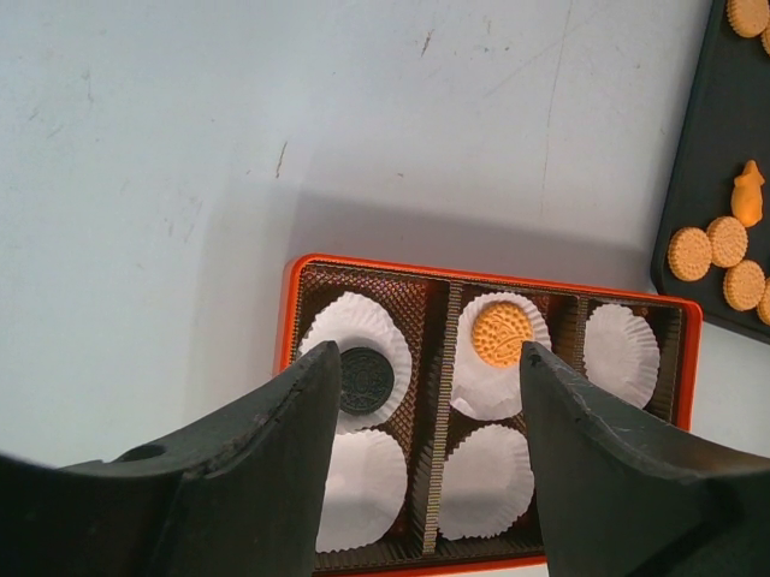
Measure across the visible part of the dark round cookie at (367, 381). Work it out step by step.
Physical span ≈ 4.5 cm
Endpoints: (367, 349), (367, 414)
Span in the image = 414 - 349 = 65 px
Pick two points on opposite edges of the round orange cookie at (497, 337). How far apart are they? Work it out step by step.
Physical span ≈ 4.9 cm
Endpoints: (484, 360), (517, 306)
Span in the image = √((517 - 484)² + (360 - 306)²) = 63 px
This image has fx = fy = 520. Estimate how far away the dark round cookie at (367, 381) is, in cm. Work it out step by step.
Distance from the camera = focal length · physical span / span in the image = 520 · 4.5 / 65 = 36.0 cm
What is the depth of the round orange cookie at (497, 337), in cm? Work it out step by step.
Distance from the camera = focal length · physical span / span in the image = 520 · 4.9 / 63 = 40.4 cm
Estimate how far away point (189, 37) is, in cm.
32.3
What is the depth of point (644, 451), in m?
0.071
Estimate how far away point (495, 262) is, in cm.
40.7
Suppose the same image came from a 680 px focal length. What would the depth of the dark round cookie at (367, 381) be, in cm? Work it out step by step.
Distance from the camera = focal length · physical span / span in the image = 680 · 4.5 / 65 = 47.1 cm
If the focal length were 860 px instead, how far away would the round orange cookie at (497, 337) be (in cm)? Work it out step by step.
Distance from the camera = focal length · physical span / span in the image = 860 · 4.9 / 63 = 66.9 cm
